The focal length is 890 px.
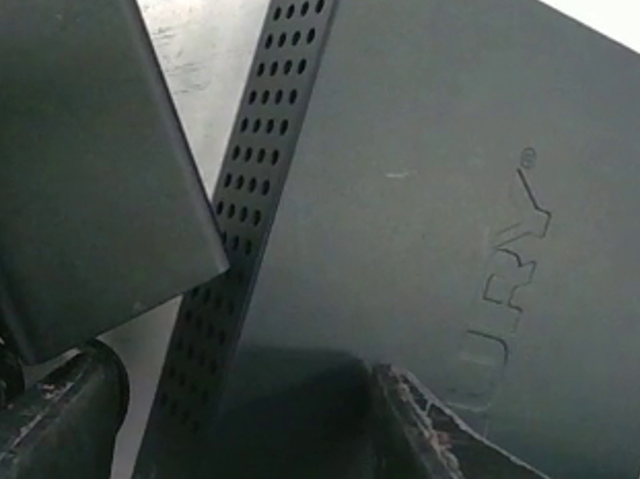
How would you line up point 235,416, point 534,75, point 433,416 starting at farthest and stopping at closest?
point 534,75 > point 235,416 > point 433,416

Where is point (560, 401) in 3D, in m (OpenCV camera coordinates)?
(0.047, 0.032, 0.175)

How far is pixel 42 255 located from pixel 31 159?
0.044ft

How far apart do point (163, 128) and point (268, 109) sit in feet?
0.081

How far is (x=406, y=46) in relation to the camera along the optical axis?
14.7 centimetres

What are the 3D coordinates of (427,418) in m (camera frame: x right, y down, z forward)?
(0.013, 0.023, 0.113)

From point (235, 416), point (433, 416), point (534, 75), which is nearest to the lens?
point (433, 416)

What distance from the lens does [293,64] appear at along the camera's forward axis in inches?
5.76

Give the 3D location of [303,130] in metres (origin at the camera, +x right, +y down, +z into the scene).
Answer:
(-0.003, -0.017, 0.140)

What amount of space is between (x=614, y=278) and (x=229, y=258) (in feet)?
0.259

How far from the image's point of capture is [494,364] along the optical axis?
0.165 m

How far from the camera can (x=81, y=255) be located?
0.125m

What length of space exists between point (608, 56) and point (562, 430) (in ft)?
0.236

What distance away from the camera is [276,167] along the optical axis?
0.142 m

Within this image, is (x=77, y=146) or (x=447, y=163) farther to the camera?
(x=447, y=163)

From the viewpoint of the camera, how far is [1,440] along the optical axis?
3.97 inches

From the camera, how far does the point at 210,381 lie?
0.142m

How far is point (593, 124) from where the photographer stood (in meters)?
0.169

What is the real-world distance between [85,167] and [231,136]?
0.125 ft

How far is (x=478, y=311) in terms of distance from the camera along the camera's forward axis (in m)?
0.162

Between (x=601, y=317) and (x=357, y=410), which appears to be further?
(x=601, y=317)

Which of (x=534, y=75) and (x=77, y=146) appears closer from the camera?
(x=77, y=146)

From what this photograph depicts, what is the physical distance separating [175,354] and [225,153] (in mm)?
37
